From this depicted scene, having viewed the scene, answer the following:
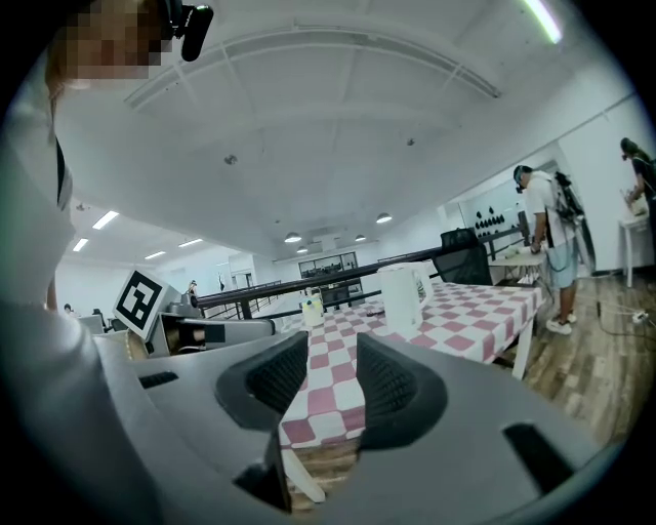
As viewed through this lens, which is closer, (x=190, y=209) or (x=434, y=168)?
(x=190, y=209)

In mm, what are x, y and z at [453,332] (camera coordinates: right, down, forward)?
(402, 236, 394)

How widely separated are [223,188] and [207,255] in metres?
3.540

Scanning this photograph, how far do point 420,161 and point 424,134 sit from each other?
1100 millimetres

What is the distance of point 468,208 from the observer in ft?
12.933

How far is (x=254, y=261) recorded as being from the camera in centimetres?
557.7

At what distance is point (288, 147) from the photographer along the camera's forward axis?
262.1cm

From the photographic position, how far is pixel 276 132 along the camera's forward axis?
220.5cm

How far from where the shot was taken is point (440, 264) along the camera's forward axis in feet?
3.523

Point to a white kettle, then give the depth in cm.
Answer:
(402, 298), 52.2 cm

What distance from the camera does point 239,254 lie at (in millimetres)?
5485

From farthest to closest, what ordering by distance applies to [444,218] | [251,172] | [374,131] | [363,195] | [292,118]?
[363,195] → [444,218] → [251,172] → [374,131] → [292,118]

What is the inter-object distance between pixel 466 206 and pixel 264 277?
815.5cm

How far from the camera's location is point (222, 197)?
319.7 cm

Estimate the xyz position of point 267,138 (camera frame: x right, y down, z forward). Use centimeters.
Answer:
(-113.1, -219.9, 227.8)

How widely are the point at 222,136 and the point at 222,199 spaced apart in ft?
5.538

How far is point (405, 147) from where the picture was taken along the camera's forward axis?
3.015 meters

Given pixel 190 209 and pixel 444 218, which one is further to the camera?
pixel 444 218
